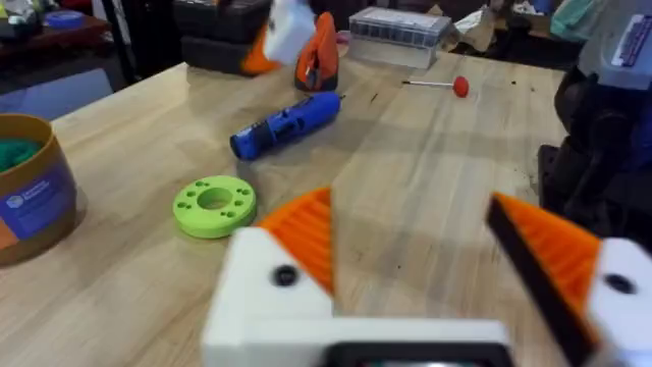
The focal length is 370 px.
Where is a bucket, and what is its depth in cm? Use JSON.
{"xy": [37, 184], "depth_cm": 33.3}
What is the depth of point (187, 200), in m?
0.404
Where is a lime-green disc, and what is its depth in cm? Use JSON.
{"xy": [214, 208], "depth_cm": 42.2}
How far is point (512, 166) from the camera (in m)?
0.517
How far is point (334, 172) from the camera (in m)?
0.491
